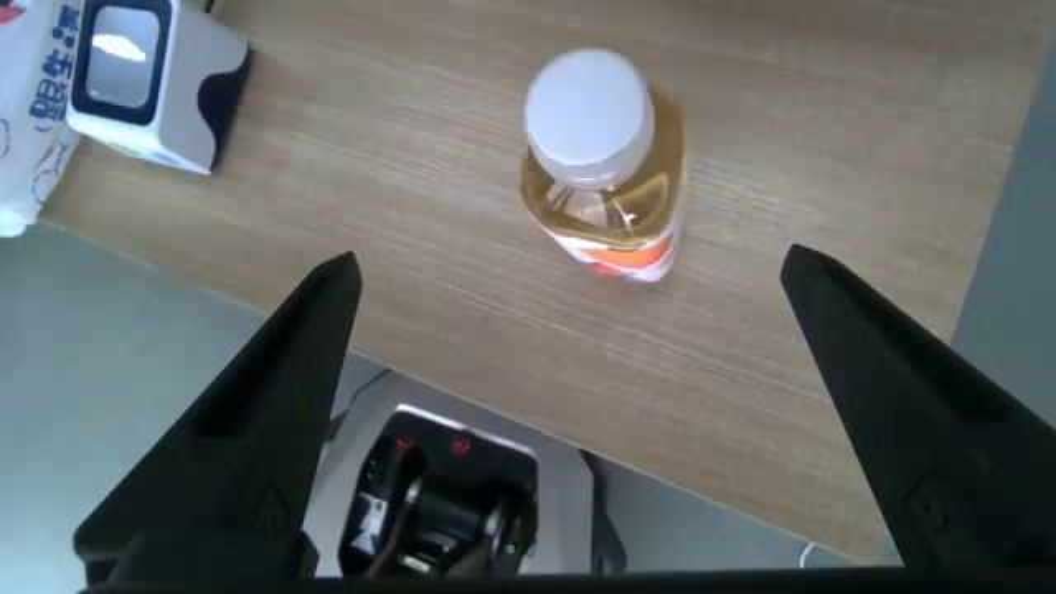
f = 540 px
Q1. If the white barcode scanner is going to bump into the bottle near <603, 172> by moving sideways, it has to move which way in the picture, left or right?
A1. Right.

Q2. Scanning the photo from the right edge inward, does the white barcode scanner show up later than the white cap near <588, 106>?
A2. Yes.

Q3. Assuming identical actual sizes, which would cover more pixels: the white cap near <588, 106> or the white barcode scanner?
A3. The white cap.

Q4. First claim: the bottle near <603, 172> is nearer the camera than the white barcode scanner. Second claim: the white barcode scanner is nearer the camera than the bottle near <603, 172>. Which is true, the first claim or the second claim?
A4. The first claim.

